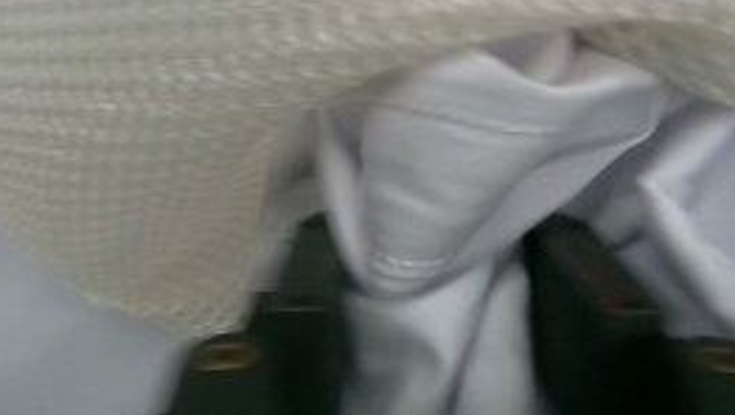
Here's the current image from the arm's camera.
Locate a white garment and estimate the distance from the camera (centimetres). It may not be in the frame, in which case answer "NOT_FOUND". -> (422, 315), 8.4 centimeters
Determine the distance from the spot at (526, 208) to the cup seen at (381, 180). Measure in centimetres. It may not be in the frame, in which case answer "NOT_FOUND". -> NOT_FOUND
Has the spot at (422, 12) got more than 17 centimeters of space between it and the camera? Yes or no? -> No.
